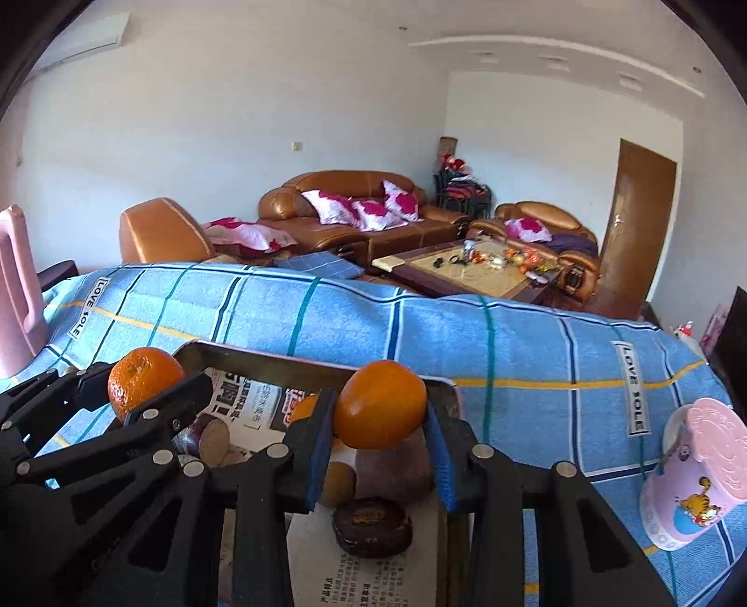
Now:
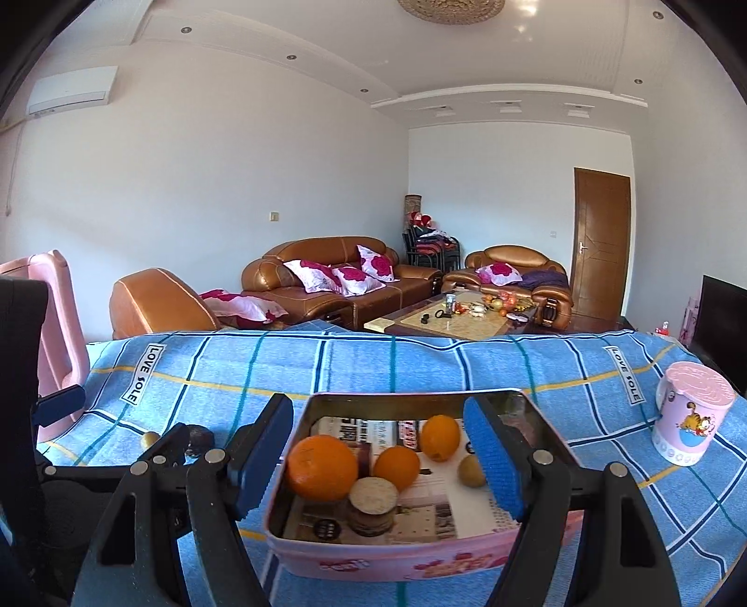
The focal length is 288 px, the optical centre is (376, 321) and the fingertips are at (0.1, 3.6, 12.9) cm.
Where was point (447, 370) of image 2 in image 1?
[368, 331]
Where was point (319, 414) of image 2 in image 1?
[201, 364]
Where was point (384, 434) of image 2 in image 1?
[265, 401]
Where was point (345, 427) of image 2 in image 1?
[227, 384]
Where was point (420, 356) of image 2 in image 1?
[339, 307]
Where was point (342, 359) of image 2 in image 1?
[249, 300]
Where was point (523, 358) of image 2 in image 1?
[486, 333]
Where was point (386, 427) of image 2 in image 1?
[270, 394]
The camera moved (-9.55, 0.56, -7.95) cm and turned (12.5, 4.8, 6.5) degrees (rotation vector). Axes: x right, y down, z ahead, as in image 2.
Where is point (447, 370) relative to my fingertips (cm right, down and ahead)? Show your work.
In image 1: (368, 331)
Lens distortion: small
Corrected for the turn = (368, 331) rotated by (-12.5, -4.8, -6.5) degrees = (348, 398)
Parallax in x = 348 - 447 = -99 px
Pixels from centre = 348 - 376 = -28 px
Depth = (focal length * move right - pixels from centre * move ahead) / parallax = (288 * (-9.55) - (-28) * (-7.95)) / (-99) = (-2750.4 - 222.6) / (-99) = -2973 / (-99) = 30.0 cm
Right of the camera: about 7.6 cm
Down from the camera: about 5.2 cm
Offset = (right, down, depth) - fingertips = (7.6, 5.2, 30.0) - (0.1, 3.6, 12.9) = (7.5, 1.6, 17.1) cm
Would the fingertips close on that exact spot? no
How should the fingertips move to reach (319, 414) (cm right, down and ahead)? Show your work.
In image 1: (201, 364)
Lens distortion: too large to triangulate
Estimated depth: about 25.2 cm
Right of the camera: about -5.3 cm
Down from the camera: about 8.6 cm
Offset = (right, down, depth) - fingertips = (-5.3, 8.6, 25.2) - (0.1, 3.6, 12.9) = (-5.4, 5.0, 12.3) cm
Would the fingertips close on that exact spot? no
